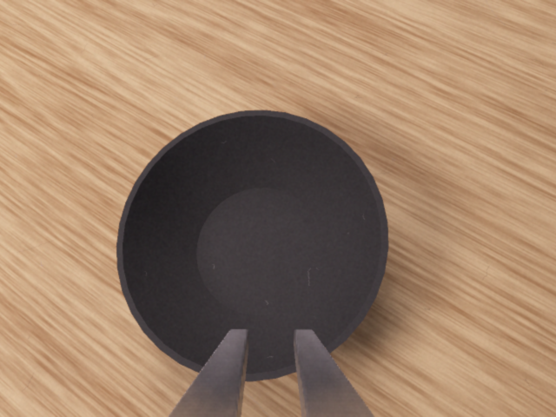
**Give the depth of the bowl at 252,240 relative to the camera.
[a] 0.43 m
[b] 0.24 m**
[b] 0.24 m

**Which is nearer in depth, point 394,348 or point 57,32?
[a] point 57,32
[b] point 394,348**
[b] point 394,348

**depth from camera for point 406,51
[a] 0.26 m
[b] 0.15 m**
[a] 0.26 m

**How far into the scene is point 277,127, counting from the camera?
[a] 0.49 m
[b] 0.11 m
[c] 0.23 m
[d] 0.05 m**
[c] 0.23 m

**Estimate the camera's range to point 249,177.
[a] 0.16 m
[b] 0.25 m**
[b] 0.25 m

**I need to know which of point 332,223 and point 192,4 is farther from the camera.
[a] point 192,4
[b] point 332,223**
[a] point 192,4

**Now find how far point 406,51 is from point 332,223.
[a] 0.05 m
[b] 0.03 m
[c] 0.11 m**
[c] 0.11 m

